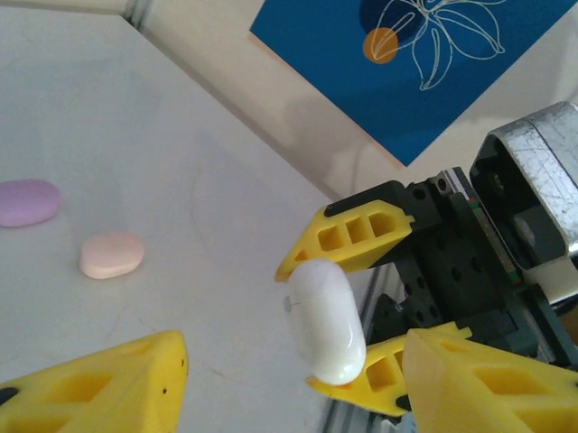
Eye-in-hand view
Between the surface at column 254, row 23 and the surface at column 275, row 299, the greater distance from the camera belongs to the surface at column 254, row 23.
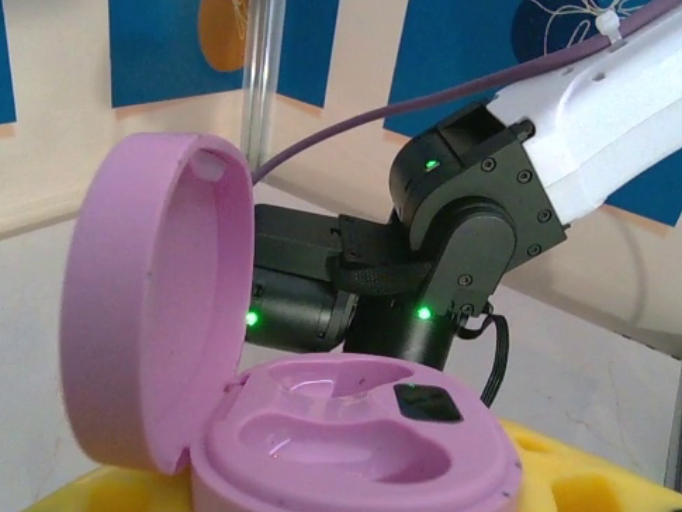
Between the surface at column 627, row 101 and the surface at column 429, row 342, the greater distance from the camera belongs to the surface at column 429, row 342.
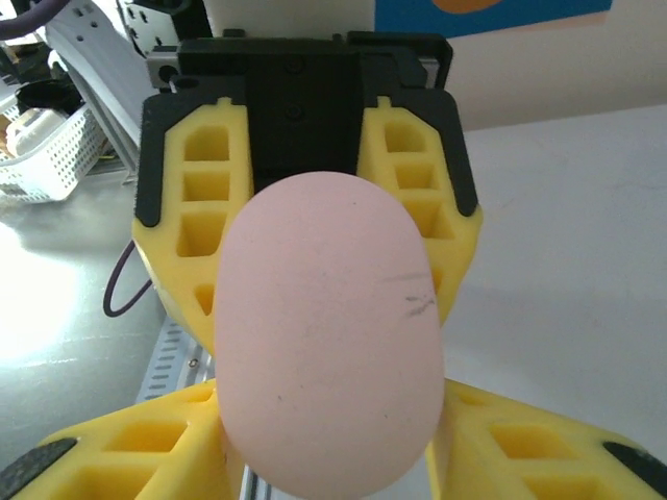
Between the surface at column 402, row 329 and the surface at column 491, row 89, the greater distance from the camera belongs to the surface at column 491, row 89.
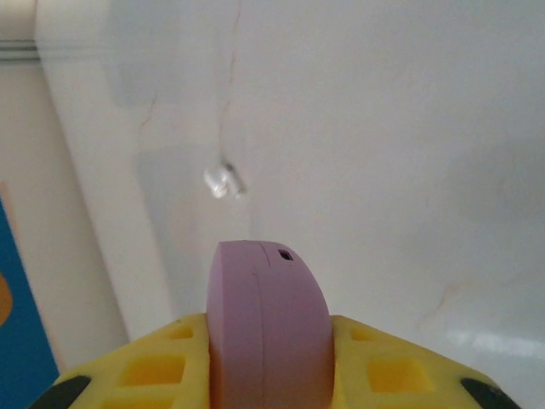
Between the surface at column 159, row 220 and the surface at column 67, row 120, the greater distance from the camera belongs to the surface at column 67, row 120.
